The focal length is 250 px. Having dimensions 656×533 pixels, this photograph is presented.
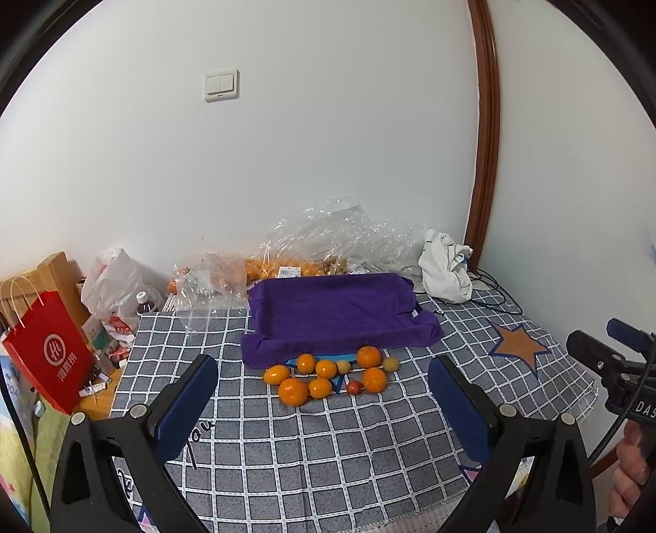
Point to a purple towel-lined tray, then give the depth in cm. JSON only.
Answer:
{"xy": [340, 313], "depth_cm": 52.8}

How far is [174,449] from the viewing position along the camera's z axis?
6.1 centimetres

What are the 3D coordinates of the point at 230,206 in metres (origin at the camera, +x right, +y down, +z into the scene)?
(-0.245, -0.205, 0.610)

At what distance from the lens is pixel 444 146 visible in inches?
24.27

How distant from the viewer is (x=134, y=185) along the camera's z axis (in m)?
0.514

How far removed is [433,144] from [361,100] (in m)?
0.254

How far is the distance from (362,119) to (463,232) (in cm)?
51.8

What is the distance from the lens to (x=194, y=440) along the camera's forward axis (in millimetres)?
264

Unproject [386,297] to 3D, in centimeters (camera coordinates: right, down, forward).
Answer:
(14.8, 3.3, 57.8)

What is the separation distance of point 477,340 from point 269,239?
558 millimetres

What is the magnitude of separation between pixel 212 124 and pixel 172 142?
0.390ft

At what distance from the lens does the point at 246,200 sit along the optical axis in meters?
0.612

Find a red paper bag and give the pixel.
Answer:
(45, 351)

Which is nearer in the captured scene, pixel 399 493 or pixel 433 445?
pixel 399 493

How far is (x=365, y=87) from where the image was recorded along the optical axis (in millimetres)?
504

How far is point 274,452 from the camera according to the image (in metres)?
0.267

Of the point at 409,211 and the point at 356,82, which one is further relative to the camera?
the point at 409,211

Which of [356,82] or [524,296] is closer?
[356,82]

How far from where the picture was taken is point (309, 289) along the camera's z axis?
583 millimetres
